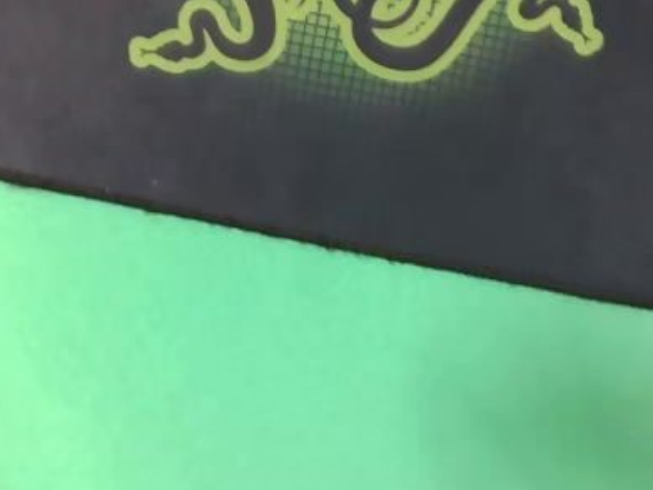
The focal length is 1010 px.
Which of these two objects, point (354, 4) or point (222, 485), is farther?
point (222, 485)

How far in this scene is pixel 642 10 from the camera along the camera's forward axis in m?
0.33

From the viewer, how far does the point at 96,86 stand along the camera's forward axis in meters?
0.34

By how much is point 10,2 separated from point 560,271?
20.1cm

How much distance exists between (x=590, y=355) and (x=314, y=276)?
0.10m

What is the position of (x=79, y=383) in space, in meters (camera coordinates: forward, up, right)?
(0.349, -0.048, -0.085)

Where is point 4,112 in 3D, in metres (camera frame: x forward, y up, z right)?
(0.337, 0.043, -0.105)

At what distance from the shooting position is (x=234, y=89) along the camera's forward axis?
1.098ft

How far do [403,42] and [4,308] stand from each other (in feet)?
0.53

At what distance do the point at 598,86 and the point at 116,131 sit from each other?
0.16 metres

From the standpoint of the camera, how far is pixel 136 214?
1.121 feet

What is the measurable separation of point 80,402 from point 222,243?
0.243ft

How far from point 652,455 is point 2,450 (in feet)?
0.74

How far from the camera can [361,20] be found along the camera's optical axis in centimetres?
33.1

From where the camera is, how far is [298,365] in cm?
34.8

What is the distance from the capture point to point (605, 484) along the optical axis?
35.3 cm

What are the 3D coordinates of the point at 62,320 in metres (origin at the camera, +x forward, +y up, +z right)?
(0.346, -0.026, -0.090)

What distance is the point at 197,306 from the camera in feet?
1.13

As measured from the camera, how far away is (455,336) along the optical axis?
347 mm
